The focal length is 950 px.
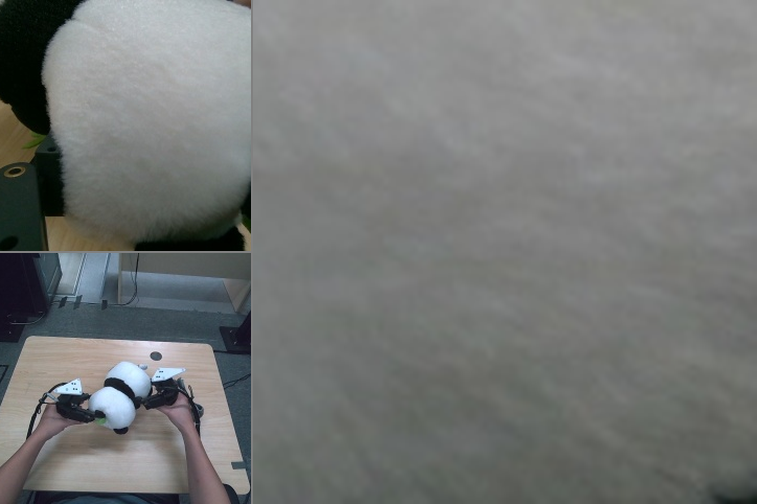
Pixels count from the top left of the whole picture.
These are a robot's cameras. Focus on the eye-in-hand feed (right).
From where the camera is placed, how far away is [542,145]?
0.072m

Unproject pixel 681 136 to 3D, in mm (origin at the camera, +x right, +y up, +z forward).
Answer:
(12, 8, 70)

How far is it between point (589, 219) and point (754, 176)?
0.48 inches

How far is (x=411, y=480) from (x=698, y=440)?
0.020 meters

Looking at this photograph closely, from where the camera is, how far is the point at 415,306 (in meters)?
0.065

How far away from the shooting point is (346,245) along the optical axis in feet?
0.225

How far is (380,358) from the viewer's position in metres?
0.066

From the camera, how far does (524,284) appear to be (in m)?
0.064

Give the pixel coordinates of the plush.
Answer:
(433, 71)

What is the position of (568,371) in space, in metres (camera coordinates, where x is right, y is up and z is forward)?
(0.004, -0.008, 0.067)

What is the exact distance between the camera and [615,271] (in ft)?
0.209

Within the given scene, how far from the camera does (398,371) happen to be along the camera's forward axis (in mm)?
67

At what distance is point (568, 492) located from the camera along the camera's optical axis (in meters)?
0.071
